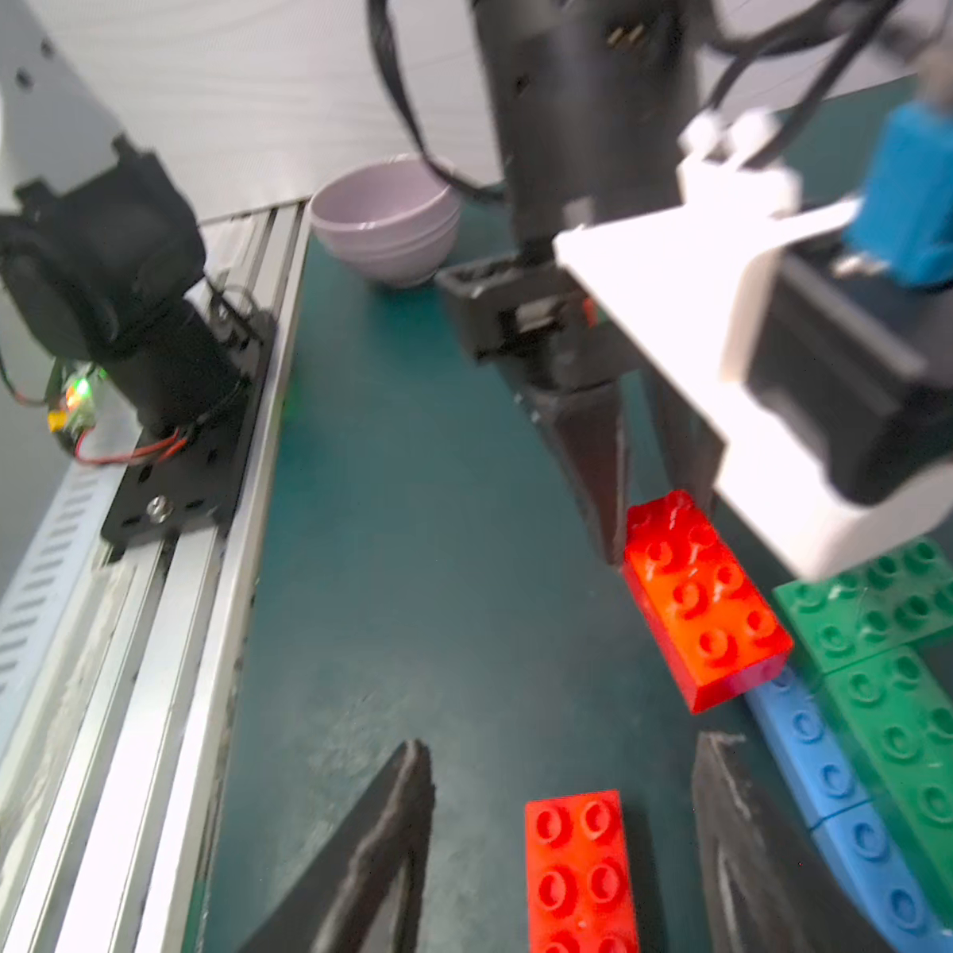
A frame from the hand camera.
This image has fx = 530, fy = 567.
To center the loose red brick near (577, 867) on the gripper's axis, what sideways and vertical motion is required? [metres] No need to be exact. 0.01 to the right; 0.10 down
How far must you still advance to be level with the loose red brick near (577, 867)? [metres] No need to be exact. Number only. 0.04
